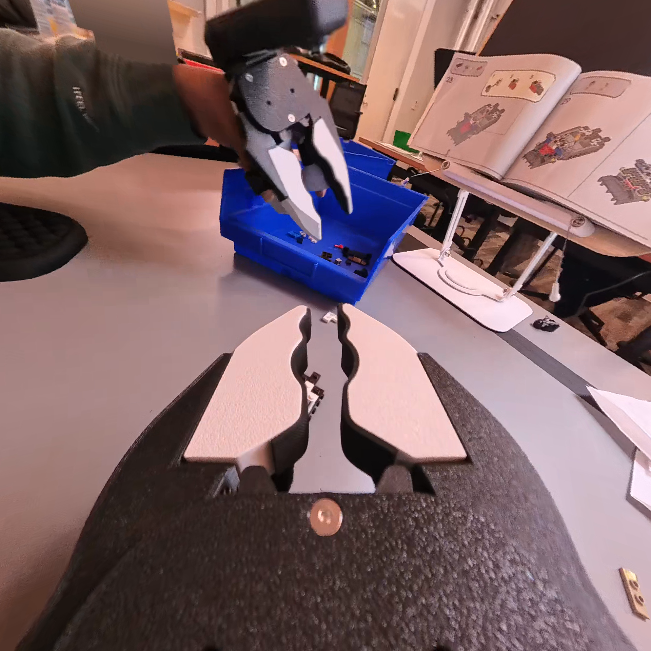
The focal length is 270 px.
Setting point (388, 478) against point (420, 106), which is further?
point (420, 106)

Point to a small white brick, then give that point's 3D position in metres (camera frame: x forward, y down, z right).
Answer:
(328, 317), at (0.319, -0.009, 0.004)

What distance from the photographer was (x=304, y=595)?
0.04 meters

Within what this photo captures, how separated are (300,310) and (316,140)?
0.22 metres

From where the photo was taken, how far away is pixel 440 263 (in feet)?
1.72

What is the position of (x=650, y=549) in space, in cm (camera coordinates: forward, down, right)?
(20.8, 17.1, 24.8)

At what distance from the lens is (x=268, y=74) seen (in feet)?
0.74

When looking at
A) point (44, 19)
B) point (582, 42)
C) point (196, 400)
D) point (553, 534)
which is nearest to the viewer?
point (553, 534)

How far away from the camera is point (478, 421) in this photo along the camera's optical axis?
0.07 meters

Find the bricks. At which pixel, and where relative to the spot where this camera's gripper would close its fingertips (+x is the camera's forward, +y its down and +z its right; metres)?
(349, 257), offset (0.303, -0.104, 0.039)

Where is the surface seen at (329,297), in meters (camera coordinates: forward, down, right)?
(0.351, -0.036, 0.005)

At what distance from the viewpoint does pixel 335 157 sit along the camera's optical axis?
280 mm

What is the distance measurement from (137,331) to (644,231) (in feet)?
1.61

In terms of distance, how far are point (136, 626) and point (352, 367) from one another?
2.83 inches

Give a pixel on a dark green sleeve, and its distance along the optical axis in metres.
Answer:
(70, 102), 0.239 metres

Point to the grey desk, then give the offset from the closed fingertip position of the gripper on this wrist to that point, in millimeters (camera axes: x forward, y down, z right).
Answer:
(105,334), offset (89, 16, -187)

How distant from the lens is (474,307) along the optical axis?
42.9 cm

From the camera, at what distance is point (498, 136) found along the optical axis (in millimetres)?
351

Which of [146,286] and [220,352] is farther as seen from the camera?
[146,286]

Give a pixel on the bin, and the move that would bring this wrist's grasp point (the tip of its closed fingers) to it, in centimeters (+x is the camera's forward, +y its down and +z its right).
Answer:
[281, 253], offset (18.5, -7.8, -5.2)

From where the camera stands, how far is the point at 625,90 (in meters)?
0.28

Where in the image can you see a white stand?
[468, 292]

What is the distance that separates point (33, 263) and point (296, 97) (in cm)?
29.0
